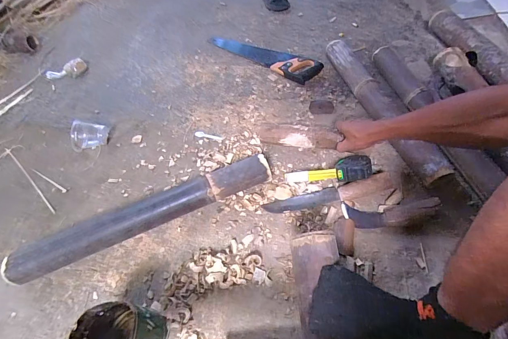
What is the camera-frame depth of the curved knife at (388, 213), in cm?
60.6
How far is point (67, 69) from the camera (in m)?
0.96
